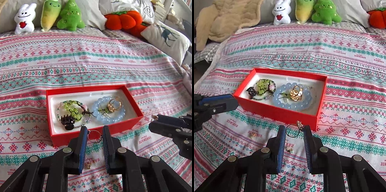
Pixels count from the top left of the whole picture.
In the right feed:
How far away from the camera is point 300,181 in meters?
0.140

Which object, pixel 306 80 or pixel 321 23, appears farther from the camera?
pixel 321 23

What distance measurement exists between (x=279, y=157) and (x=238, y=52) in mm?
559

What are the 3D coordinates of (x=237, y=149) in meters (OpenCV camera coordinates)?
(-0.115, 0.113, 0.198)

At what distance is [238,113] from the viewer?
247mm

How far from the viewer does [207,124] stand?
0.817 feet

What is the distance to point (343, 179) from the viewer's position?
1.64 inches

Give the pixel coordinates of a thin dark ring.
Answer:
[292,131]

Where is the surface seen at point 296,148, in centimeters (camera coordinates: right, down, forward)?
(1.1, 9.4, 18.3)

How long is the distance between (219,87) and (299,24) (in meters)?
0.430

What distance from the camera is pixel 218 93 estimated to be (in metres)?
0.293

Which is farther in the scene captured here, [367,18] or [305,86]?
[367,18]

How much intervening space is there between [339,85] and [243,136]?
0.253 metres

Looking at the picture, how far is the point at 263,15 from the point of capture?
0.644 meters

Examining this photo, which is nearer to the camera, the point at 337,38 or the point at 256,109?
the point at 256,109

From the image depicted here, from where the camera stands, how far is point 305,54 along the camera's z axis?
33.3cm

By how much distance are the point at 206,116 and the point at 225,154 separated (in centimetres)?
13.6

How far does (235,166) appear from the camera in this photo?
55mm
